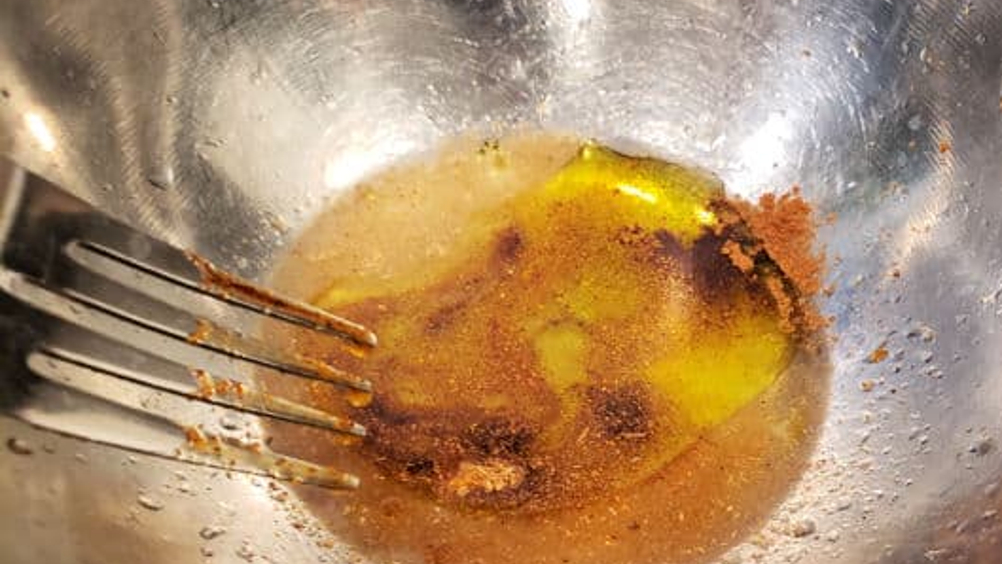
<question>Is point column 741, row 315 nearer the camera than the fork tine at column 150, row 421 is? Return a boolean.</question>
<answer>False</answer>
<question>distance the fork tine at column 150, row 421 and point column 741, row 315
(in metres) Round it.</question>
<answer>About 0.09 metres apart.</answer>
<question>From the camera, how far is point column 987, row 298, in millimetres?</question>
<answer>208 millimetres from the camera.</answer>
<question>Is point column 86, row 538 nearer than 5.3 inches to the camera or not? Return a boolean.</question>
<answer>False</answer>
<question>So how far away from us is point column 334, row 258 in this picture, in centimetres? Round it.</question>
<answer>24 centimetres or so.</answer>
